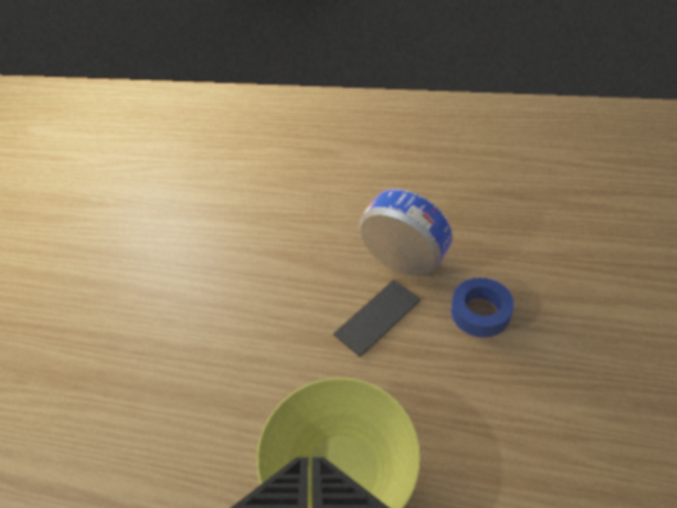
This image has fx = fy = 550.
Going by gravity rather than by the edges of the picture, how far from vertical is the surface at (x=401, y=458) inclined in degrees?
approx. 36°

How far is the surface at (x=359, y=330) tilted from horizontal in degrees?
approx. 0°

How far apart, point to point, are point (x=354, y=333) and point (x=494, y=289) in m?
approx. 0.134 m

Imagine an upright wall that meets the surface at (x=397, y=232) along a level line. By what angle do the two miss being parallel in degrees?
approx. 0°

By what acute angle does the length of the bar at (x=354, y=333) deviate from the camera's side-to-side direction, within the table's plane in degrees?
approx. 45°

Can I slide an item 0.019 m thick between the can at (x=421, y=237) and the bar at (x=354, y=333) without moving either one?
no

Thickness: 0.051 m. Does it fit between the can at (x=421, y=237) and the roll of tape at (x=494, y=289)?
no

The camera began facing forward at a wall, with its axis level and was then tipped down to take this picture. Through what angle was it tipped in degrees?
approx. 50°

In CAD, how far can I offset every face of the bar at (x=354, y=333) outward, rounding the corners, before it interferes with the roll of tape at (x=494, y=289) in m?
approx. 0.029 m

